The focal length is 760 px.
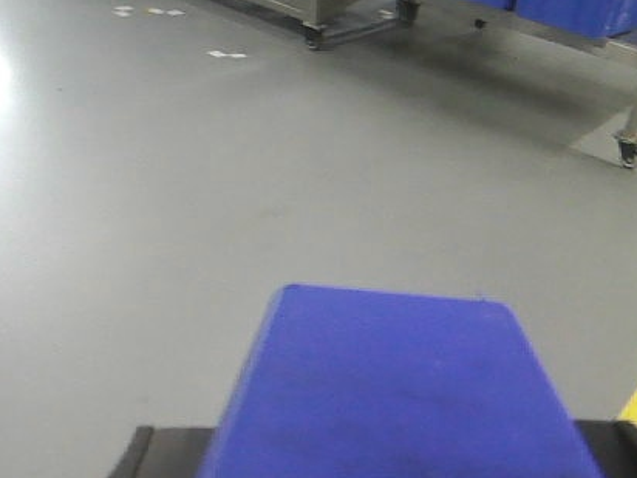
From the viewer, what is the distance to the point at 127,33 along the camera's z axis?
3200 millimetres

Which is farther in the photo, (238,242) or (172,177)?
(172,177)

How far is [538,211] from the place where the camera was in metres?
2.193

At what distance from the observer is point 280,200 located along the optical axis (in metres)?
2.144

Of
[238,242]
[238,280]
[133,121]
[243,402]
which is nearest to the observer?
[243,402]

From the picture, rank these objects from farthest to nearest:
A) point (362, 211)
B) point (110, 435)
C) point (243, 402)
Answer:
point (362, 211)
point (110, 435)
point (243, 402)

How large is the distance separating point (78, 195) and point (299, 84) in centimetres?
107.4

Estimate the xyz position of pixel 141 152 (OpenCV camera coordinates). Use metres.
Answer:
(-0.522, -0.257, 2.330)

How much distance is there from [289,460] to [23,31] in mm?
3336

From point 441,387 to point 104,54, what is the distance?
3.067 metres

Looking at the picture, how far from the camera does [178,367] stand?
60.87 inches

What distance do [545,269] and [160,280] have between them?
3.143ft

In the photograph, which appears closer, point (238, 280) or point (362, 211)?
point (238, 280)

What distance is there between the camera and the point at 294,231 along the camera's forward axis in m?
2.009

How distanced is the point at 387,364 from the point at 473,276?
5.981ft

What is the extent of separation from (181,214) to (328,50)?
1.456 meters

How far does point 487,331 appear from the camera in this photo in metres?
0.111

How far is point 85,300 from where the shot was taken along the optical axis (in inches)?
67.44

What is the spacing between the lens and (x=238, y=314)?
66.89 inches

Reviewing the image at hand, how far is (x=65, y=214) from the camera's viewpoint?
6.610ft

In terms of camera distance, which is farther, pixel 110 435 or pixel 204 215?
pixel 204 215

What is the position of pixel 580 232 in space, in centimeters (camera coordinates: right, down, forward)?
(73.7, -1.9, 209.9)

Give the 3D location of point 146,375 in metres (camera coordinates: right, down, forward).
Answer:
(-0.337, 0.268, 1.524)
